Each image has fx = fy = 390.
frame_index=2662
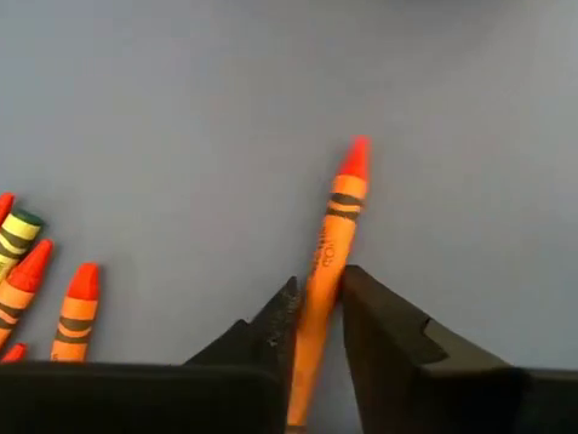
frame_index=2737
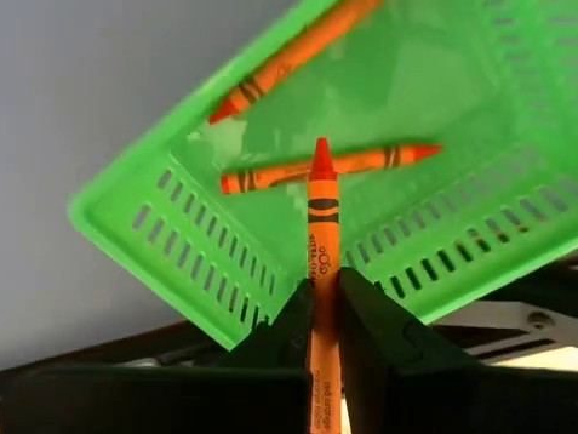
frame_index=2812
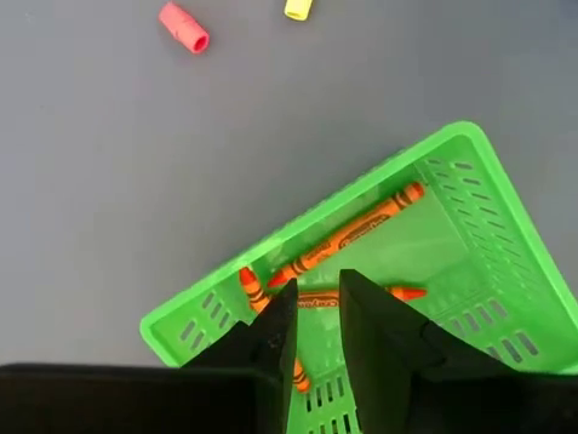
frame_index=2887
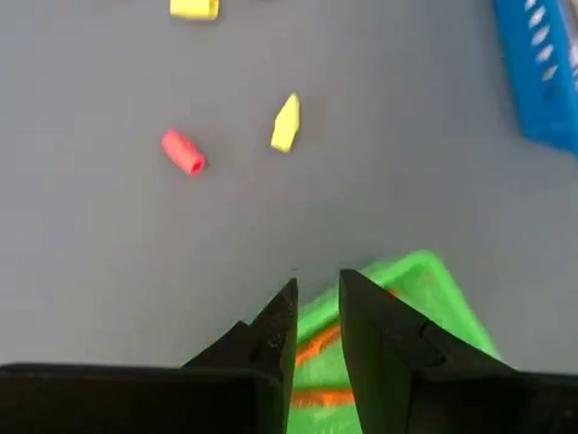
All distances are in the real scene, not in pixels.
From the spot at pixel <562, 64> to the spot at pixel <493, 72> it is 59 mm.
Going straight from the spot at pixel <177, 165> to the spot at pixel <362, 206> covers 99 mm.
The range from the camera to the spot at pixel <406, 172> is 203 mm.
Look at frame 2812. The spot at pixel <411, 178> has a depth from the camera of 191 mm.
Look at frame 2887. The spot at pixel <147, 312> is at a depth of 217 mm.
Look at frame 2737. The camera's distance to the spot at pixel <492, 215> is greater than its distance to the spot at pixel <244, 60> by 60 mm.
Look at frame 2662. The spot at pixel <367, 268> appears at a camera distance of 107 mm.
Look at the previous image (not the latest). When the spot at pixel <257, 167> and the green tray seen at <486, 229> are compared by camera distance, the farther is the spot at pixel <257, 167>.
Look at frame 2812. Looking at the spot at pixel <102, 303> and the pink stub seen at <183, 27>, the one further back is the spot at pixel <102, 303>.
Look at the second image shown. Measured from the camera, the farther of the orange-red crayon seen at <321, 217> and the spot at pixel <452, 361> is the orange-red crayon seen at <321, 217>.
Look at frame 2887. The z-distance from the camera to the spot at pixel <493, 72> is 196 mm.
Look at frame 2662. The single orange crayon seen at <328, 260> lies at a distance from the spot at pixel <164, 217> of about 47 mm.
